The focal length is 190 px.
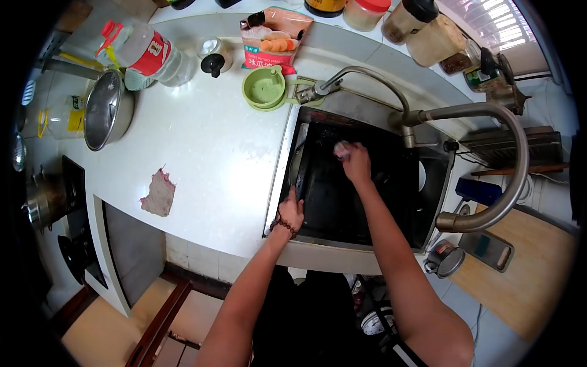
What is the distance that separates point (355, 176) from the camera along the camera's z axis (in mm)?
486

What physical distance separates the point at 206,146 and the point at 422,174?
2.427 feet

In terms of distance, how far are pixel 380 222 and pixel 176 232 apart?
1.934 ft

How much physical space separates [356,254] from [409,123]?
40.8cm

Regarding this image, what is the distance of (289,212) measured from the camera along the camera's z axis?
494 mm

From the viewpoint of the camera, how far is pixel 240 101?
1.460 feet

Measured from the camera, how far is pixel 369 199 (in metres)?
0.45

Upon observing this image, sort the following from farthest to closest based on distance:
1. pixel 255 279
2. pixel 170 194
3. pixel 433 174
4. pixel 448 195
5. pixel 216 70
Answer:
pixel 433 174, pixel 448 195, pixel 170 194, pixel 255 279, pixel 216 70

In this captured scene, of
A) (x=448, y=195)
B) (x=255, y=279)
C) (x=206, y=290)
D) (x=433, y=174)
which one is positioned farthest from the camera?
(x=206, y=290)

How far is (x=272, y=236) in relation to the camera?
438 mm

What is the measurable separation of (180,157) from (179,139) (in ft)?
0.17

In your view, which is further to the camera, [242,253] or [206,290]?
[206,290]

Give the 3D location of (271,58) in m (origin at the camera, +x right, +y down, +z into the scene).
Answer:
(-0.060, -0.268, 0.353)

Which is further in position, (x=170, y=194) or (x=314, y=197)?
(x=314, y=197)

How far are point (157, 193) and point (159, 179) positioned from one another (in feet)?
0.14

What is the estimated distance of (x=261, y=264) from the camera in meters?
0.37

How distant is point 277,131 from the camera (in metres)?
0.46

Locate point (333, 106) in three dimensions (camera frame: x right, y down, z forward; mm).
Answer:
(94, -193, 466)

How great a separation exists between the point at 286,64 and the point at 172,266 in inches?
73.14

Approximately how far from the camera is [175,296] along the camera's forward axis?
1071mm

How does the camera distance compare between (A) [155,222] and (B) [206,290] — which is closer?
(A) [155,222]

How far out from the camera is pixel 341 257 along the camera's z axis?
0.53 meters

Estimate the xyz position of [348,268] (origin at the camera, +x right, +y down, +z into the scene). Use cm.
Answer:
(16.0, 28.5, 53.4)
